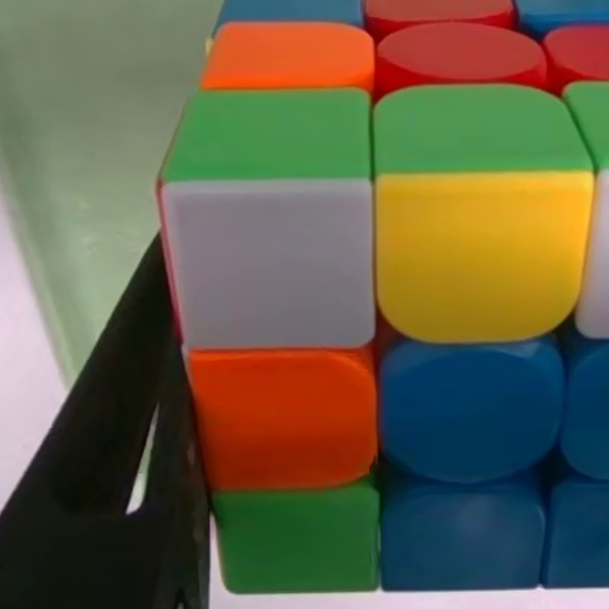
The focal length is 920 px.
### Suppose you set the colourful cube located at x=264, y=176 and the multicoloured puzzle cube located at x=479, y=183 one over the other. Which one could be fully concealed beneath the other, the multicoloured puzzle cube located at x=479, y=183 or the colourful cube located at x=264, y=176?
the colourful cube

### Suppose the colourful cube located at x=264, y=176 is to be moved into the multicoloured puzzle cube located at x=479, y=183's column of the photo. Is the needed shift toward the right?
yes

### Would the multicoloured puzzle cube located at x=479, y=183 slide through a gap that the colourful cube located at x=264, y=176 only barely fits through?
no

### If a vertical line swept across the image from left to right, which would it hit last: the colourful cube located at x=264, y=176 or the multicoloured puzzle cube located at x=479, y=183?
the multicoloured puzzle cube

